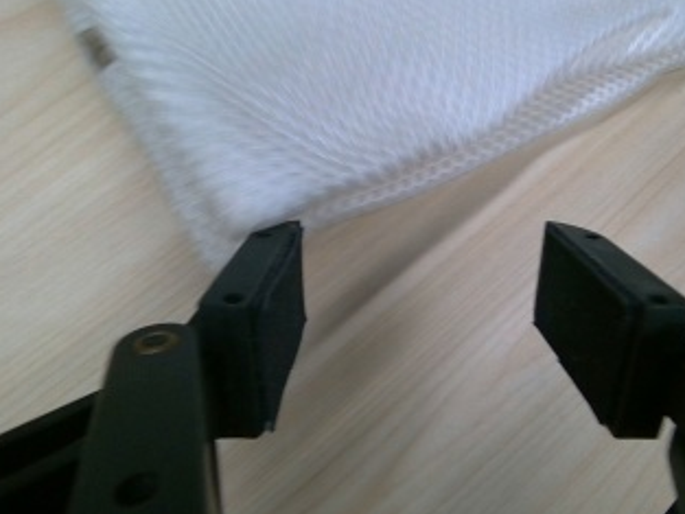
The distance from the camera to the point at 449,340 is 14.7 centimeters.
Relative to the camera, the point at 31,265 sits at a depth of 14.3 centimeters.
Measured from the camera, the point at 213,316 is 7.6 centimeters away.
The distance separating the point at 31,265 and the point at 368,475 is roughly 11.4 centimeters.
